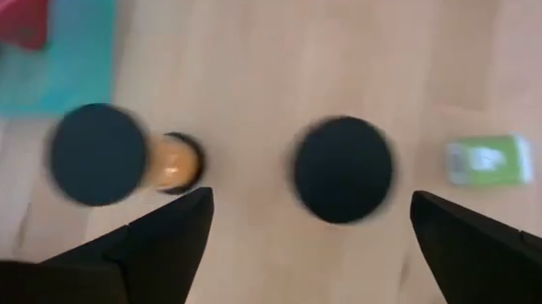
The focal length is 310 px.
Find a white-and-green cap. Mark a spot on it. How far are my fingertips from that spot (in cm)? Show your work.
Where the fingertips would meet: pixel (310, 202), depth ≈ 11.0 cm
White-and-green cap: pixel (490, 160), depth ≈ 19.2 cm
Forward = object depth - fingertip depth = 19.2 - 11.0 = 8.2 cm
Right of the fingertips ≈ 12.1 cm
Down from the fingertips ≈ -1.2 cm
Total distance = √(forward² + right² + down²) = √(8.2² + 12.1² + (-1.2)²) = 14.7 cm
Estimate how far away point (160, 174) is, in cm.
17.0
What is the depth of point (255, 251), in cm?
22.6
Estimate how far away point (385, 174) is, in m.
0.129
